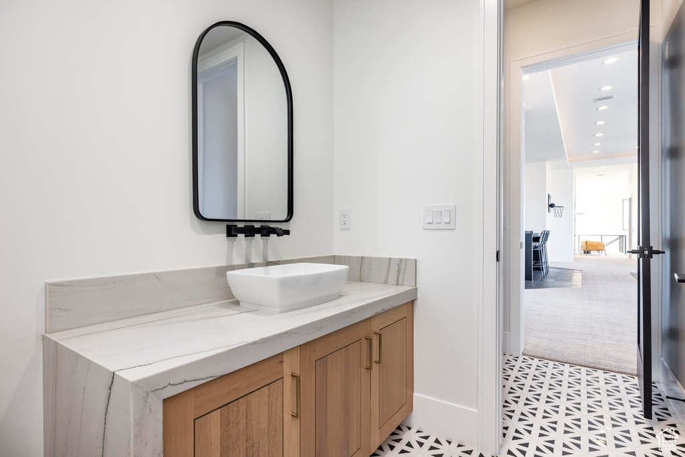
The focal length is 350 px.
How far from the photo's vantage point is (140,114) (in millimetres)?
1182

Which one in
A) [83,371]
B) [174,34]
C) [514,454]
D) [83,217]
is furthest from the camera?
[514,454]

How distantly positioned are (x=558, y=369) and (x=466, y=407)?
50.2 inches

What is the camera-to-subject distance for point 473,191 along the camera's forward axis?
5.18ft

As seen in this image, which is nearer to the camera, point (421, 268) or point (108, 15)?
point (108, 15)

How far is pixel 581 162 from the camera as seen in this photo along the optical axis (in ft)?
30.1

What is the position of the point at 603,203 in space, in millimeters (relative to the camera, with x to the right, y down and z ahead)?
(9962, -972, 13562)

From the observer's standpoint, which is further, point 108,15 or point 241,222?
point 241,222

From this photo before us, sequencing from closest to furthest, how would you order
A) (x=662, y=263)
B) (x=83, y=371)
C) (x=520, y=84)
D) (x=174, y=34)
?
(x=83, y=371), (x=174, y=34), (x=662, y=263), (x=520, y=84)

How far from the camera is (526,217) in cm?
873

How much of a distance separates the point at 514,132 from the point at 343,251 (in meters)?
1.78

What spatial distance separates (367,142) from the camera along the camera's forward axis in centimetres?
189

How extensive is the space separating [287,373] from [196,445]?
0.97 feet

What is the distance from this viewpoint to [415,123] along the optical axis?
1.75 m

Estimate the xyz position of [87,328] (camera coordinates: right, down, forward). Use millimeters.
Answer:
(-729, 287, 1014)

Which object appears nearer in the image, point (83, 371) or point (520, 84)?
point (83, 371)

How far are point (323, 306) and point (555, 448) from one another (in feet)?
4.08

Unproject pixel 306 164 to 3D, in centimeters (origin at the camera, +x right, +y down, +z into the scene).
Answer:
(-19, -34, 186)

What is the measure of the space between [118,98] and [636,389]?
9.92 feet

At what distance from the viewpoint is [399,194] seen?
70.4 inches

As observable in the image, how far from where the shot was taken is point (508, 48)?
281 cm

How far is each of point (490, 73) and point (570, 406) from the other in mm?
1805

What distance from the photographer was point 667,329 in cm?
206
